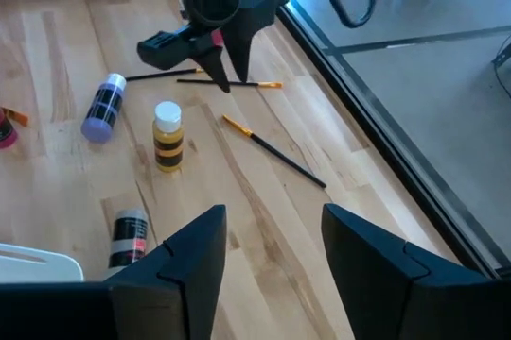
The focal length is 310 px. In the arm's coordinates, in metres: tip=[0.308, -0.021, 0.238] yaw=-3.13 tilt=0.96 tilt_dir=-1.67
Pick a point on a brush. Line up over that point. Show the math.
Brush: pixel (273, 150)
Going straight down, the gripper lands at: (224, 319)
Offset right in the picture ≈ 0.057 m
Offset up in the picture ≈ 0.219 m
Picture right, in the arm's axes = (cos(yaw), sin(yaw)) = (cos(-3.13), sin(-3.13)) = (-1.000, -0.012)
Picture up, in the arm's axes = (-sin(yaw), cos(yaw)) = (0.012, -1.000)
Move = offset right * picture right + offset up * picture up = 0.057 * (-1.000, -0.012) + 0.219 * (0.012, -1.000) = (-0.054, -0.220) m
New position = tip + move = (0.308, -0.021) + (-0.054, -0.220) = (0.254, -0.241) m
Length of the move = sqrt((-0.054)^2 + (-0.220)^2) = 0.227 m
Lined up before moving (within 0.02 m)? 0.227 >= 0.02, so no
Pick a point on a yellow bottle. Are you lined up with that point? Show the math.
Yellow bottle: pixel (168, 137)
Going straight down, the gripper lands at: (224, 319)
Offset right in the picture ≈ -0.076 m
Offset up in the picture ≈ 0.168 m
Picture right, in the arm's axes = (cos(yaw), sin(yaw)) = (cos(-3.13), sin(-3.13)) = (-1.000, -0.012)
Picture up, in the arm's axes = (-sin(yaw), cos(yaw)) = (0.012, -1.000)
Move = offset right * picture right + offset up * picture up = -0.076 * (-1.000, -0.012) + 0.168 * (0.012, -1.000) = (0.078, -0.167) m
New position = tip + move = (0.308, -0.021) + (0.078, -0.167) = (0.386, -0.188) m
Length of the move = sqrt(0.078^2 + (-0.167)^2) = 0.184 m
Lined up (within 0.02 m)? 0.184 >= 0.02, so no
